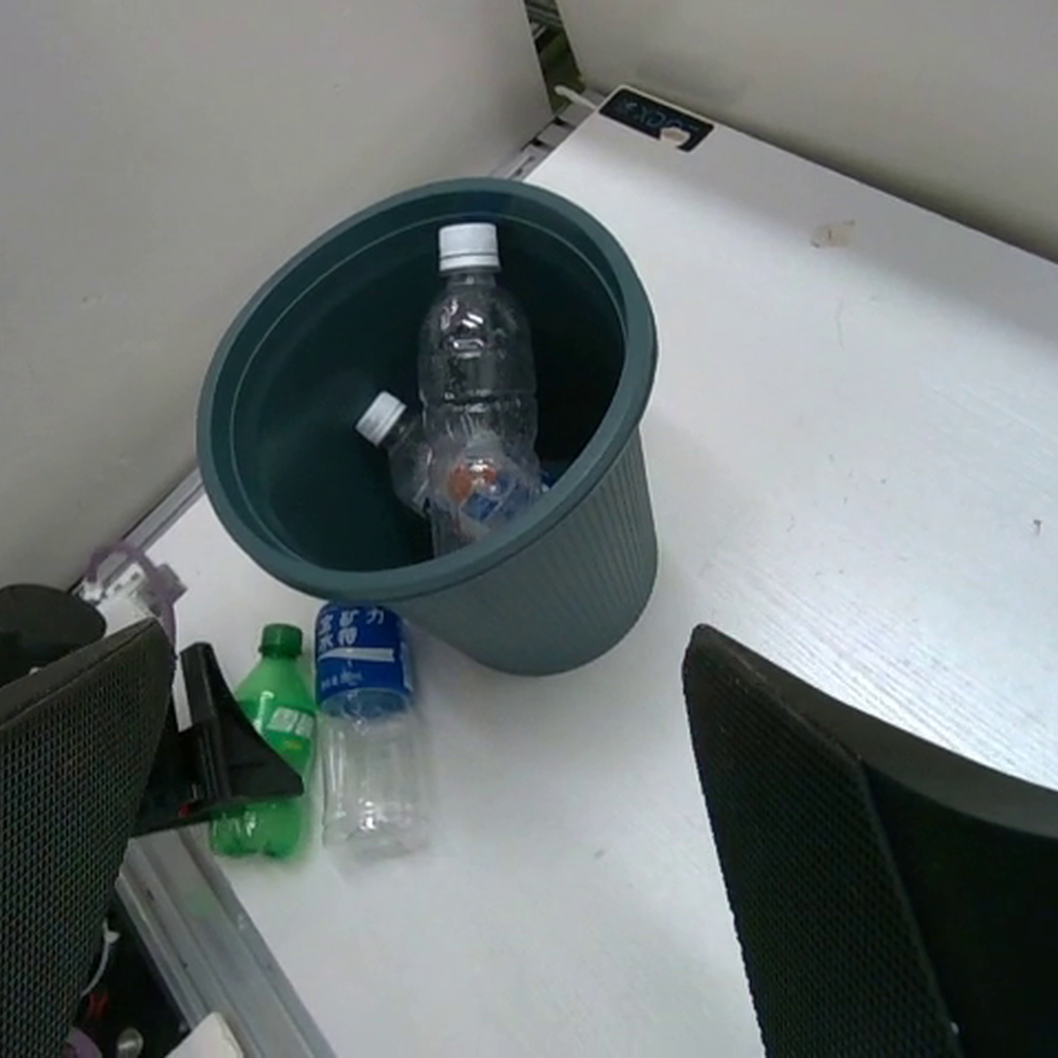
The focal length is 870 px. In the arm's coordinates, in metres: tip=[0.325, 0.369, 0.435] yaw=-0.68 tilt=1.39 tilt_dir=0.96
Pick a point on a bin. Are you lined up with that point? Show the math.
Bin: pixel (552, 589)
Where the gripper would land, going straight down: (702, 889)
Error right in the picture ≈ -0.042 m
Error up in the picture ≈ 0.127 m
Picture right, in the arm's axes = (cos(yaw), sin(yaw)) = (cos(-0.68), sin(-0.68)) = (0.778, -0.629)
Picture up, in the arm's axes = (-sin(yaw), cos(yaw)) = (0.629, 0.778)
Move = error right × picture right + error up × picture up = -0.042 × (0.778, -0.629) + 0.127 × (0.629, 0.778) = (0.047, 0.125) m
New position = tip + move = (0.325, 0.369) + (0.047, 0.125) = (0.372, 0.494) m
Length of the move = √(0.047² + 0.125²) = 0.134 m
Lined up (within 0.02 m)? 0.134 ≥ 0.02, so no
